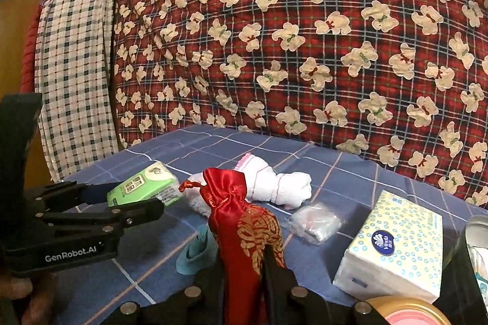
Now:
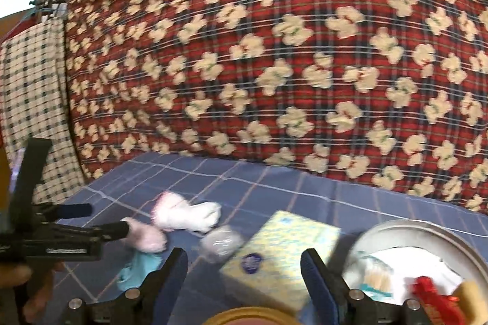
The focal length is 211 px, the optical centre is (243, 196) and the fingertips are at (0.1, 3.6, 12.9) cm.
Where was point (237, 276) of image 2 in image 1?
[372, 256]
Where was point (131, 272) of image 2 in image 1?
[204, 248]
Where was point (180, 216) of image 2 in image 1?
[267, 183]
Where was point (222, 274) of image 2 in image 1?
[350, 254]
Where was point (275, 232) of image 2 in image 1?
[393, 210]
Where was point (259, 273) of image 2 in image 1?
[395, 253]
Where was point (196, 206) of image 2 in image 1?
[288, 175]
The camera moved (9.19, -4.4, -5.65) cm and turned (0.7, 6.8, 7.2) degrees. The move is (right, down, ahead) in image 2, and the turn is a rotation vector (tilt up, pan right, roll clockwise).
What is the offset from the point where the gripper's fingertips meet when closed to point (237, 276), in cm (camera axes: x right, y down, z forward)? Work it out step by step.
Match in image 1: (372, 256)
Lens distortion: too large to triangulate
Depth by eye: about 20.0 cm
Right of the camera: about -0.5 cm
Down from the camera: about 8.0 cm
Offset = (right, down, depth) - fingertips = (-0.5, 8.0, 20.0) - (0.1, 3.6, 12.9) = (-0.6, 4.4, 7.1) cm
Would closing now pinch that exact spot? no
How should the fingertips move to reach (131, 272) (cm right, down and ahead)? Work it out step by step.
Match in image 1: (204, 248)
Lens distortion: too large to triangulate
Depth by eye: about 22.4 cm
Right of the camera: about -13.9 cm
Down from the camera: about 9.5 cm
Offset = (right, down, depth) - fingertips = (-13.9, 9.5, 22.4) - (0.1, 3.6, 12.9) = (-14.0, 5.9, 9.5) cm
Would closing now pinch that exact spot? no
